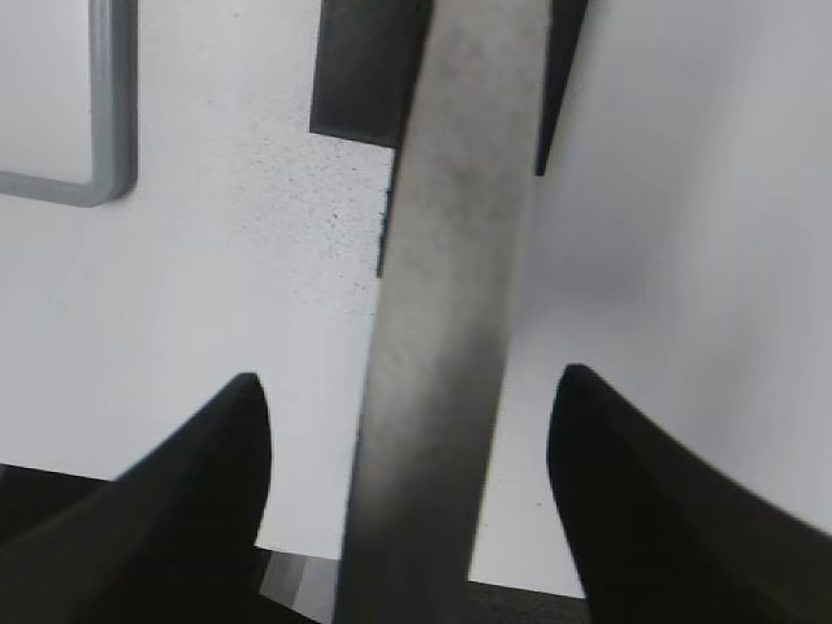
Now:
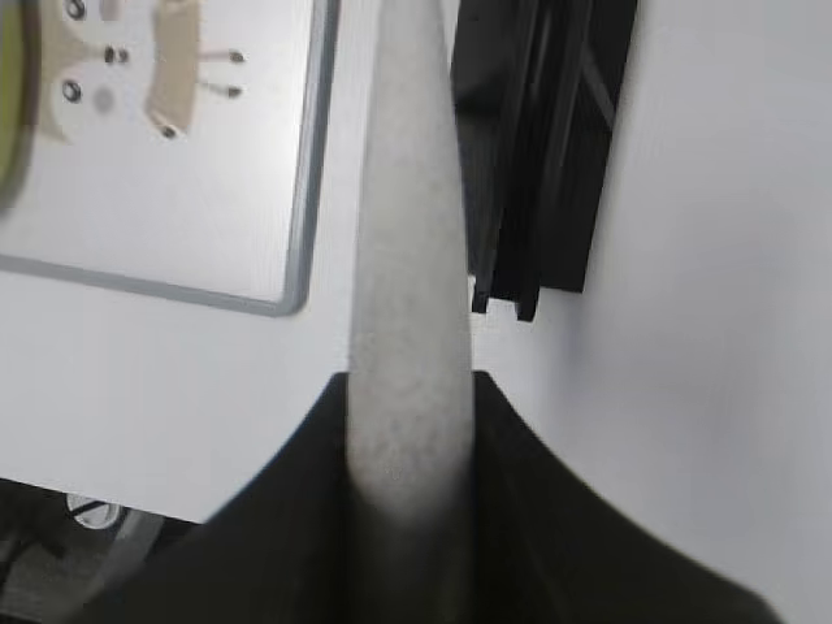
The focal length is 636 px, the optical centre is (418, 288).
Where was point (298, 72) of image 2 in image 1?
out of view
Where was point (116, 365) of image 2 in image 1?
out of view
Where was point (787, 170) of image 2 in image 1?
out of view
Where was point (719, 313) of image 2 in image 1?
[728, 205]
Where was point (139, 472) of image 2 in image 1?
out of view
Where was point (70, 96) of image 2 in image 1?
out of view
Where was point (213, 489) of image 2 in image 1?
[38, 431]
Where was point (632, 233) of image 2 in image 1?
[625, 85]
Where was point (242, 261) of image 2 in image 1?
[19, 118]
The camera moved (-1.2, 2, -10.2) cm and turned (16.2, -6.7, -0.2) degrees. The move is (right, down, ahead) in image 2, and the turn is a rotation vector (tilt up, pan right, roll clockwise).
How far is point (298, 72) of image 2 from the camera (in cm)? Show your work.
Same point in image 1: out of view, so can't triangulate
Depth by eye ≈ 31.2 cm
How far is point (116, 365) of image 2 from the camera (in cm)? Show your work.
Same point in image 1: out of view, so can't triangulate
Depth by eye ≈ 35.1 cm
